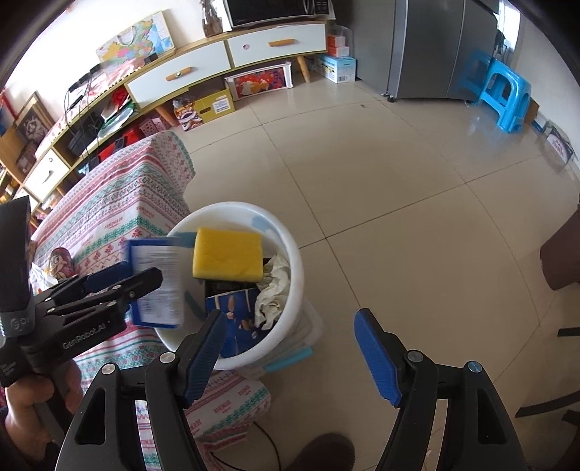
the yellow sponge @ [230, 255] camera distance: 0.26 meters
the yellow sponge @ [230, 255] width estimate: 0.09 meters
